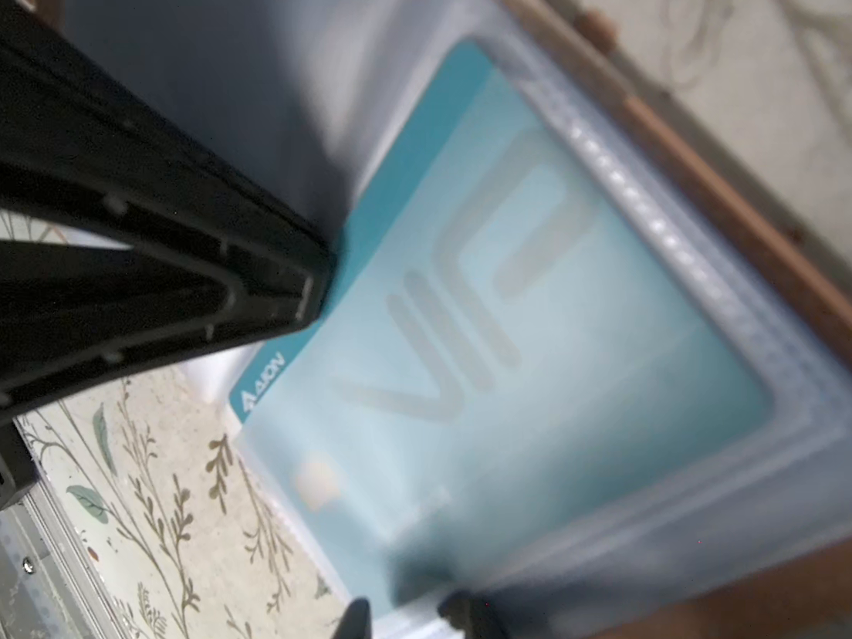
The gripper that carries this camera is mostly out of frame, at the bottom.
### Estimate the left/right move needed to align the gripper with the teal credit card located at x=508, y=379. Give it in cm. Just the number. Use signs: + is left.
-1.2

